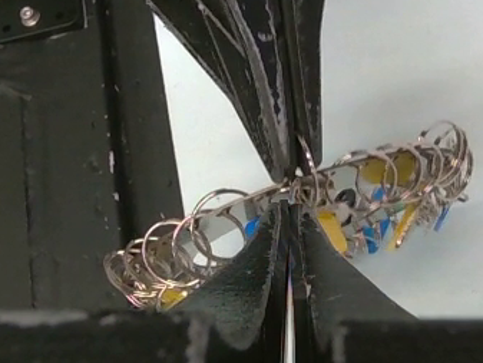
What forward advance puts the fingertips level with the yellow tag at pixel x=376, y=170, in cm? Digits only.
3.2
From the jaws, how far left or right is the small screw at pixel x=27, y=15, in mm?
197 to the left
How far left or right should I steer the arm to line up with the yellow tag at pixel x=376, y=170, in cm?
2.8 to the right
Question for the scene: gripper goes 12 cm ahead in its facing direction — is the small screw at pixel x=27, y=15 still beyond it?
Yes.
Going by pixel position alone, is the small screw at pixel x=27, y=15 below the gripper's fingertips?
No.
